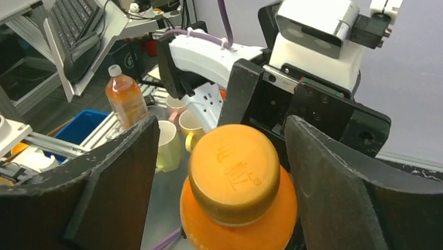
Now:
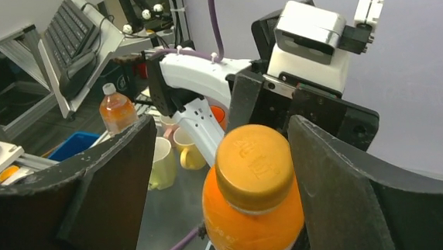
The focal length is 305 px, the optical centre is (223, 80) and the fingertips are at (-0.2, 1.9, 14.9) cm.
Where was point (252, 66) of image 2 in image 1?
[263, 54]
